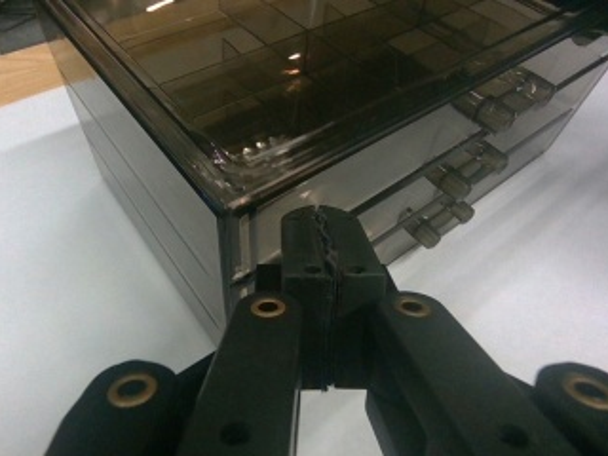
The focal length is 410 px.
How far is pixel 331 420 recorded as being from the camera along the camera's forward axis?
0.525ft

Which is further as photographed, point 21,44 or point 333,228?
point 21,44

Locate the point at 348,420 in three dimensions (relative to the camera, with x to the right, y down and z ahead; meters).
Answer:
(0.017, 0.075, 0.161)

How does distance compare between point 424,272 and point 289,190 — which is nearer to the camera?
point 289,190

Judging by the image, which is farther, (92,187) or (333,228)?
(92,187)

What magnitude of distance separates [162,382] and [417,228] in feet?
0.496

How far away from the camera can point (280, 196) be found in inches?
3.73

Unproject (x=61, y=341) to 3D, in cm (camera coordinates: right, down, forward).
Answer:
(-10.1, 4.7, 16.5)

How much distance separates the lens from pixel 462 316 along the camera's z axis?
0.635 ft

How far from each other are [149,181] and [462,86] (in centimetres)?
8.6

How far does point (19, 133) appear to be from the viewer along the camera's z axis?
233 millimetres

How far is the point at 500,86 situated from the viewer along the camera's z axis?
5.26 inches

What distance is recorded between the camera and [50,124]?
0.786ft

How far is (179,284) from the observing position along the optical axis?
0.549 ft

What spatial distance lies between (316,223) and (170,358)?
109 mm

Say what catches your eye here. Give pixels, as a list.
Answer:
- smoky transparent plastic drawer box (284, 86)

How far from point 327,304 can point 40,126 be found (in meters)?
0.242

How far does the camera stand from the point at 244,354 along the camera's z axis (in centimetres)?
6.1
